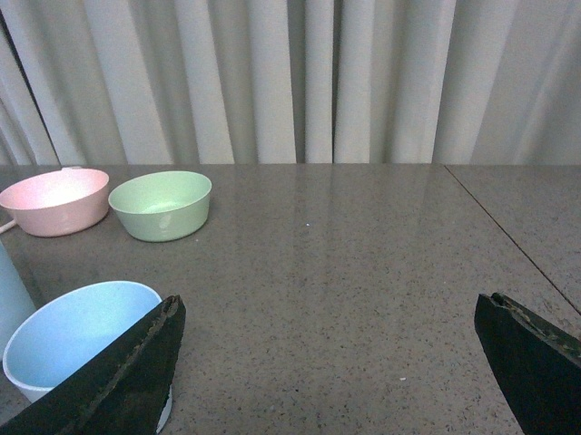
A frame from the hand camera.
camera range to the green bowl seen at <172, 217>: 40.0 cm.
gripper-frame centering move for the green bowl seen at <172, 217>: Left 14.0 cm / down 12.7 cm.
